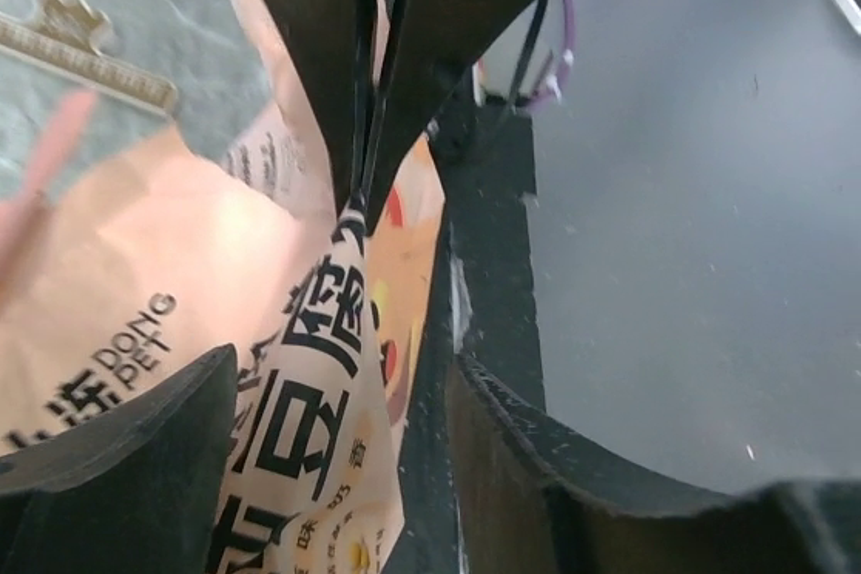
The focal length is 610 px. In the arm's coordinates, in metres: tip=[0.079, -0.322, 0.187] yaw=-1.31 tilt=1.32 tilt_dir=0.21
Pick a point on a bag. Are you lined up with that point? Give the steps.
Bag: at (22, 329)
Going straight down, the gripper lands at: (341, 365)
Offset right in the picture ≈ -0.082 m
Offset up in the picture ≈ 0.010 m
Picture right, in the arm's axes = (cos(yaw), sin(yaw)) = (cos(-1.31), sin(-1.31)) = (0.258, -0.966)
Picture up, in the arm's axes = (-sin(yaw), cos(yaw)) = (0.966, 0.258)
Move = offset right · picture right + offset up · picture up = -0.082 · (0.258, -0.966) + 0.010 · (0.966, 0.258) = (-0.011, 0.082) m
Target = tip + move = (0.079, -0.322) + (-0.011, 0.082) = (0.068, -0.240) m
Distance to move = √((-0.011)² + 0.082²) = 0.083 m
Lined up (within 0.02 m)? 0.083 ≥ 0.02, so no
